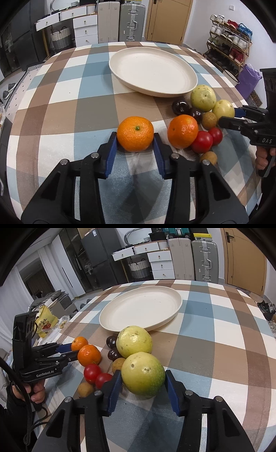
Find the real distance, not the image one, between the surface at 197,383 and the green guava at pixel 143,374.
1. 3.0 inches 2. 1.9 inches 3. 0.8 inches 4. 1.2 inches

1

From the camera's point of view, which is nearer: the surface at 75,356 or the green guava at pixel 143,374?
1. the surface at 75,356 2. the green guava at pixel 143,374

2

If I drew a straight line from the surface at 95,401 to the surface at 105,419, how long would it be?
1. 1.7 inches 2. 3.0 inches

2

